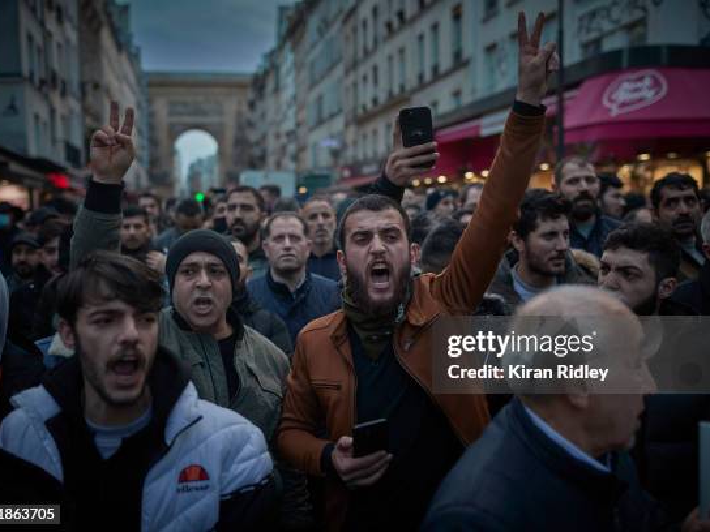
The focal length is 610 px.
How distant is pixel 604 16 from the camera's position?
48.9ft

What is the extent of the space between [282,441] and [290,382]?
10.4 inches

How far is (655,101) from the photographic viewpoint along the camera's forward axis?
12.1 metres

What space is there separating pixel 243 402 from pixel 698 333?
2.15m

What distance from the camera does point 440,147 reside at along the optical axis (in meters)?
20.3

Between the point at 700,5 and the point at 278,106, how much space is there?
6246 cm

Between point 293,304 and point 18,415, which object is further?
point 293,304

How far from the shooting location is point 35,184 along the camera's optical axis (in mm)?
20453

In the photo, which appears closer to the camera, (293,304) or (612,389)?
(612,389)

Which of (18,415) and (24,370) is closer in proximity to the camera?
(18,415)

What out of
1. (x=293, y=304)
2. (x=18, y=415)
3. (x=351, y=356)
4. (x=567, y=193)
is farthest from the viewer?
(x=567, y=193)

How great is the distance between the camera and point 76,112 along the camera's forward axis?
34.9 m

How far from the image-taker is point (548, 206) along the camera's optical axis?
4.09 metres

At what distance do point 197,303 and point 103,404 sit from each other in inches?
36.8

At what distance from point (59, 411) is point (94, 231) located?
1.09m

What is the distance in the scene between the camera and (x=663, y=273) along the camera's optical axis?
3177mm

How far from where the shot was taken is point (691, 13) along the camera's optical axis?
42.9 ft

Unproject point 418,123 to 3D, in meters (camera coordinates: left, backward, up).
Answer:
(-0.31, -2.98, 0.70)

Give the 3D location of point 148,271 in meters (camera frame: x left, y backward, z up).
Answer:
(0.81, -2.38, -0.02)

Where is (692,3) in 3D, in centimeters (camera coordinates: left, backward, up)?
(-732, -1311, 570)

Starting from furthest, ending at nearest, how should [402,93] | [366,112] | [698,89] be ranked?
[366,112], [402,93], [698,89]

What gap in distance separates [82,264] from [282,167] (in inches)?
2618

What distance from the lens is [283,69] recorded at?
6770 cm
